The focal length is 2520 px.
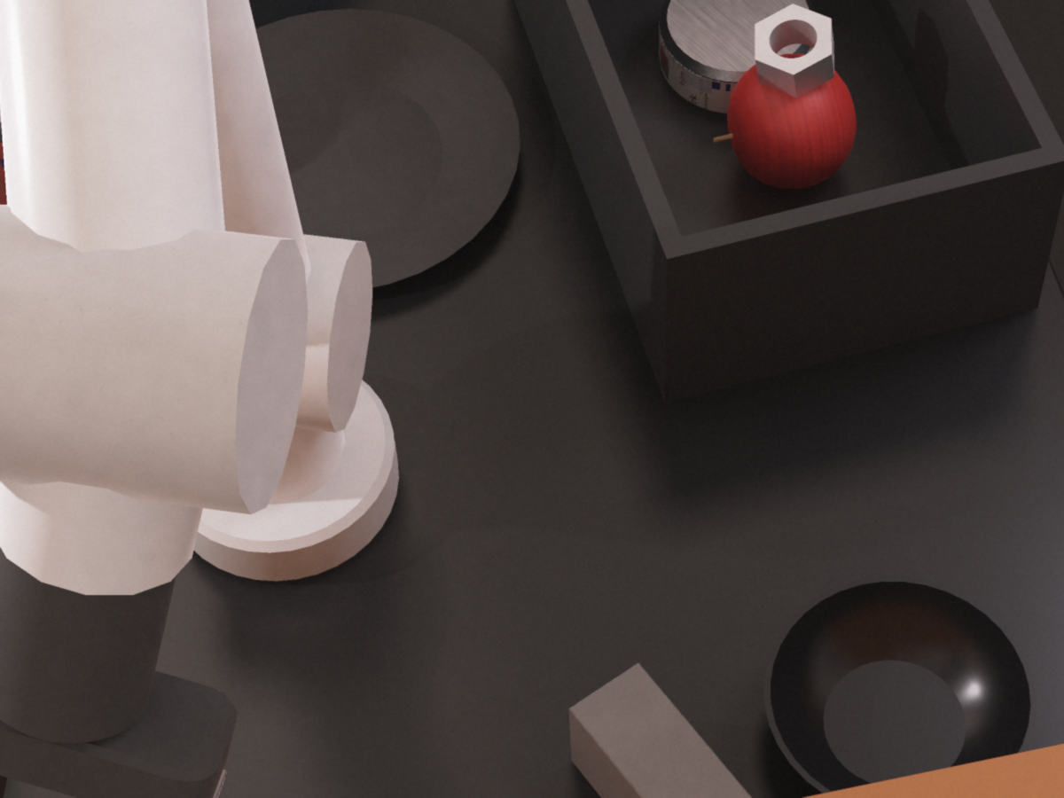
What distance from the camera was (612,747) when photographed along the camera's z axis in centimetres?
110.2

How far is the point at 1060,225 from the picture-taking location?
84.65 inches

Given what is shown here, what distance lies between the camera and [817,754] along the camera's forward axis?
1145 millimetres

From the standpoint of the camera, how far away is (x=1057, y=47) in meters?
2.262

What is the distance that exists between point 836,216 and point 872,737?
24.2 centimetres

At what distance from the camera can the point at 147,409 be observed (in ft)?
2.451

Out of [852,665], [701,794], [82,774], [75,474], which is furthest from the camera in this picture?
[852,665]

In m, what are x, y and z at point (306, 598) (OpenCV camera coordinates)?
(-0.109, 0.096, 1.211)

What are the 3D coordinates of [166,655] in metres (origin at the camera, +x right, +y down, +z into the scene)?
(-0.174, 0.122, 1.196)

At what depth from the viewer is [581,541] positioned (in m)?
1.223

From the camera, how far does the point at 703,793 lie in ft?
3.571

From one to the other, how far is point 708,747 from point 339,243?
27.5 centimetres

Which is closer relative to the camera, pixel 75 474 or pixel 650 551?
pixel 75 474

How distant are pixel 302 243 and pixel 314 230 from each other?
257mm

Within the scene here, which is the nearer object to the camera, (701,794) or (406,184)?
(701,794)

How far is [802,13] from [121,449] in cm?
62.1

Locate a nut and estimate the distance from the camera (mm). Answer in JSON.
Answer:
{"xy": [790, 33], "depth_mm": 1288}

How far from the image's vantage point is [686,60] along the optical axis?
134.5 cm
